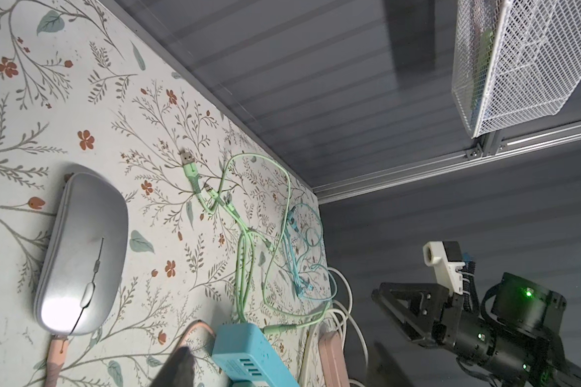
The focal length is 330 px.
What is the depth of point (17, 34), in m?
0.250
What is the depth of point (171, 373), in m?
0.081
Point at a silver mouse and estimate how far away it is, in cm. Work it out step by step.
Pixel: (80, 277)
Edge pixels: (48, 248), (123, 267)
Span in the image = √((123 - 48)² + (267 - 248)²) = 77 px
Physical span ≈ 5.4 cm
Distance from the camera = focal length · physical span / span in the image = 330 · 5.4 / 77 = 23.1 cm
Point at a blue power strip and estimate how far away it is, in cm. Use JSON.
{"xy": [243, 354], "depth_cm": 34.4}
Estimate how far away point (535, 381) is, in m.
0.407
